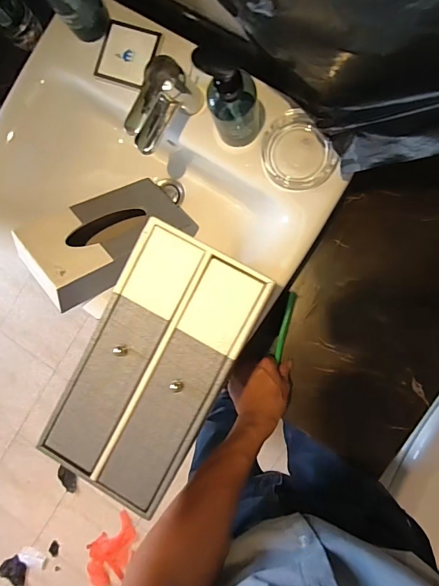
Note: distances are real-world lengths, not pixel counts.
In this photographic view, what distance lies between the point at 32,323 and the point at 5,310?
0.363 ft

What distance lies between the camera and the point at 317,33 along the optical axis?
13.52 inches

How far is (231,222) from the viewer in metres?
0.673

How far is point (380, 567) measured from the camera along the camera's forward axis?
1.007 feet

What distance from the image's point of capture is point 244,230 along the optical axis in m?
0.639

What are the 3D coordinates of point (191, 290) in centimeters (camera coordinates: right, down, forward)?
(-2.6, -0.3, 35.5)

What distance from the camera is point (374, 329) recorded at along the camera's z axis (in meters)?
0.649

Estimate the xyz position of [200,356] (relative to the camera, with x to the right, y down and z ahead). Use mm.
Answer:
(-17, 58, 349)

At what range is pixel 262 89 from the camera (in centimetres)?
54.6

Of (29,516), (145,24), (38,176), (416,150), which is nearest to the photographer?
(416,150)

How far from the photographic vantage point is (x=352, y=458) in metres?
0.624

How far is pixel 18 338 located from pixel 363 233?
4.312 ft

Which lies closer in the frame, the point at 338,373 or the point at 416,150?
the point at 416,150

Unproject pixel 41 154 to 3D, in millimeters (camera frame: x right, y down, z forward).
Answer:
(-307, -238, 656)

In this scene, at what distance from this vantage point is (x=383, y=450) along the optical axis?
0.623 meters

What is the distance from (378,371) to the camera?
25.21 inches

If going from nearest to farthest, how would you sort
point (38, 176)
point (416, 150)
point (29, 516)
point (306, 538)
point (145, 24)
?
1. point (306, 538)
2. point (416, 150)
3. point (145, 24)
4. point (38, 176)
5. point (29, 516)

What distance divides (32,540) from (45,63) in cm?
164.6

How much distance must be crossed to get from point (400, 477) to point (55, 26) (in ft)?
3.405

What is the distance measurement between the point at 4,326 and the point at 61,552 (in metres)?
0.902

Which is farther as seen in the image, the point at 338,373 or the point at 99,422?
the point at 338,373

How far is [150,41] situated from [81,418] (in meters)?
0.548

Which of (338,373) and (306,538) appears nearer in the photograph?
(306,538)
